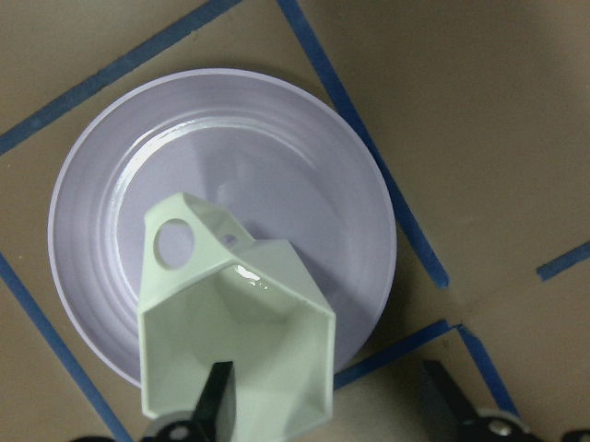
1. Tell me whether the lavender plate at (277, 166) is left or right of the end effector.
left
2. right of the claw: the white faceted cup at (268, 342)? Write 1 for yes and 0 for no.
0
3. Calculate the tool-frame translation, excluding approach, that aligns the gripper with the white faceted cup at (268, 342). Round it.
left: 3 centimeters / down: 2 centimeters
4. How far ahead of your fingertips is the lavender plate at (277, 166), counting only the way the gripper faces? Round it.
about 10 centimeters
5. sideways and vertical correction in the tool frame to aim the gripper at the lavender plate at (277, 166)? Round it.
left: 2 centimeters / up: 8 centimeters
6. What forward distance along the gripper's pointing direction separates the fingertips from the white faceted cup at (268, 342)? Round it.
about 9 centimeters
